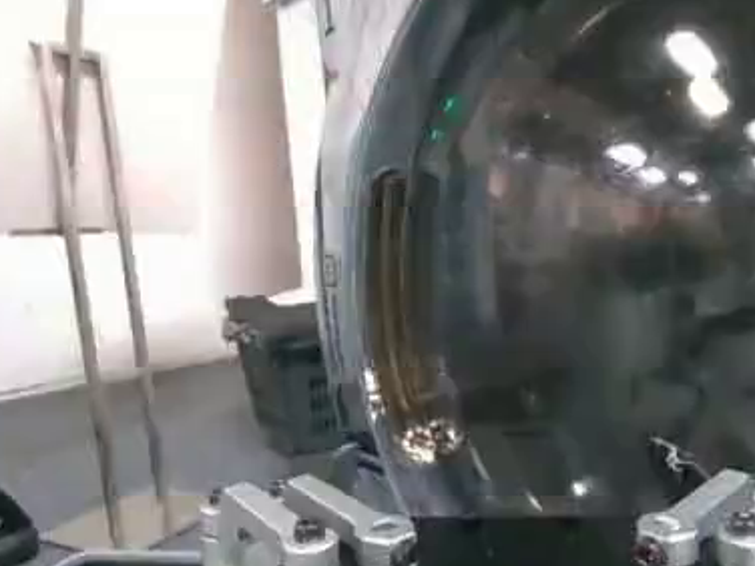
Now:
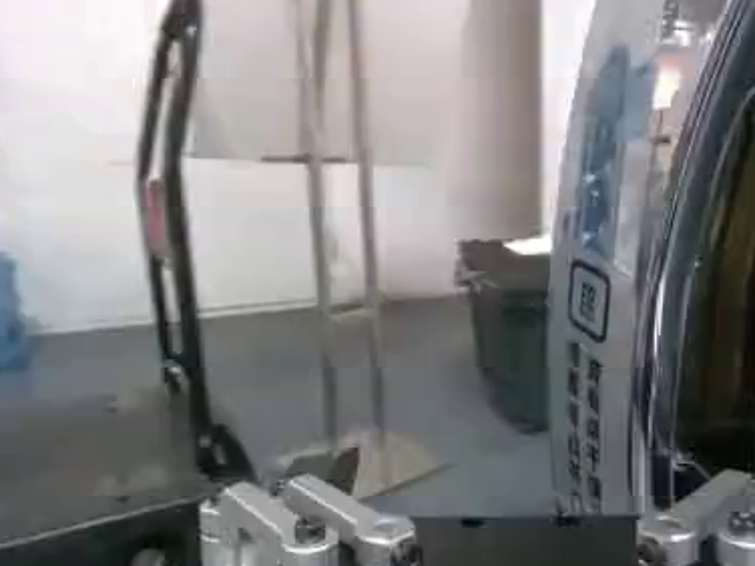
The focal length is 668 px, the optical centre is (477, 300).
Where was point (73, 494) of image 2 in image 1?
out of view
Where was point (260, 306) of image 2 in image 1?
[4, 393]
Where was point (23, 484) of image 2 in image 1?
out of view
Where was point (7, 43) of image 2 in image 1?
out of view
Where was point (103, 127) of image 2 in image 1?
out of view
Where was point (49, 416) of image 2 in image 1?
out of view
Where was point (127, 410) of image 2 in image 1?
out of view
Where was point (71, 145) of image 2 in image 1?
out of view
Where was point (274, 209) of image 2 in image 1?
[15, 288]
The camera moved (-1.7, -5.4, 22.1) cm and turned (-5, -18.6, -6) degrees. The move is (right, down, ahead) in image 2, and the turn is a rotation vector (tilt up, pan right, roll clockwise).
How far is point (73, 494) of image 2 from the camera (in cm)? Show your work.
In image 1: out of view, so can't triangulate
Depth by eye ≈ 91.8 cm
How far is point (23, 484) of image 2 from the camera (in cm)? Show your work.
In image 1: out of view, so can't triangulate
Depth by eye ≈ 94.7 cm
